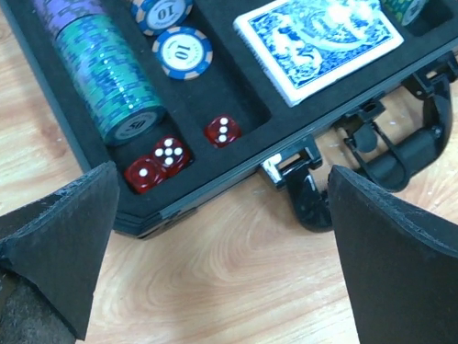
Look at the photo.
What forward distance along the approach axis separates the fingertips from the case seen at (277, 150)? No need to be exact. 5cm
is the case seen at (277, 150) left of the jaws no
